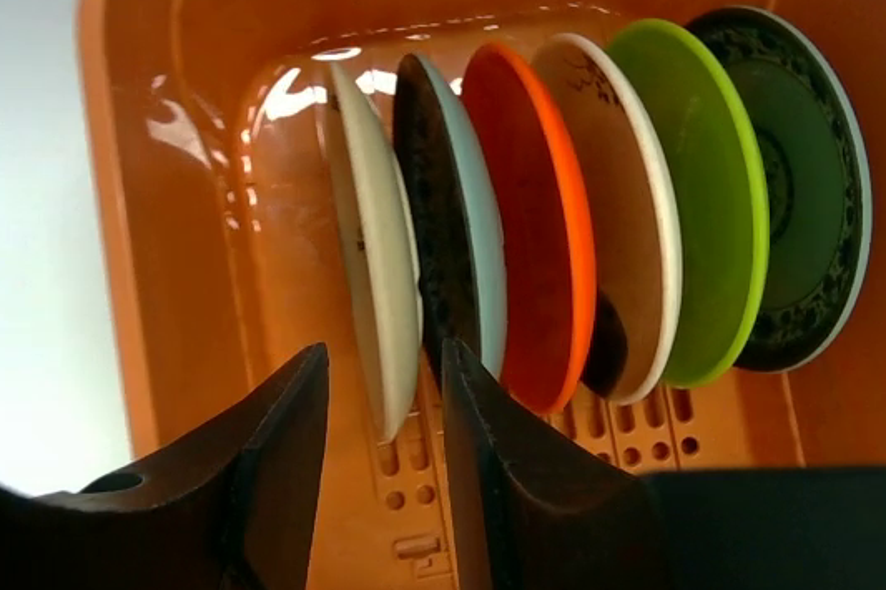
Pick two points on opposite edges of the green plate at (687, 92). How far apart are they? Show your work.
Physical span ~ 12.2 cm
Opposite edges: (670, 24), (729, 366)
Apparent span = sqrt((729 - 670)**2 + (366 - 24)**2) = 347 px
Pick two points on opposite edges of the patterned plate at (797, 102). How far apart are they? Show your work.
Physical span ~ 12.4 cm
Opposite edges: (766, 11), (815, 357)
Apparent span = sqrt((815 - 766)**2 + (357 - 11)**2) = 349 px
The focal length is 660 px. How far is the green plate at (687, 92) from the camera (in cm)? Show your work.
Distance from the camera = focal length * physical span / apparent span = 660 * 12.2 / 347 = 23.2 cm
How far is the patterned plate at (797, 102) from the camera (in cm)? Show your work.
Distance from the camera = focal length * physical span / apparent span = 660 * 12.4 / 349 = 23.4 cm
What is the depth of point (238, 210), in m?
0.329
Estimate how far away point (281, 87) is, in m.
0.340
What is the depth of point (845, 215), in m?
0.216
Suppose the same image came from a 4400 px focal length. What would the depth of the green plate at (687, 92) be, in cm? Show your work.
Distance from the camera = focal length * physical span / apparent span = 4400 * 12.2 / 347 = 154.7 cm
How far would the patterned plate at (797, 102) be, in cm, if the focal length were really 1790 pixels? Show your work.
Distance from the camera = focal length * physical span / apparent span = 1790 * 12.4 / 349 = 63.6 cm
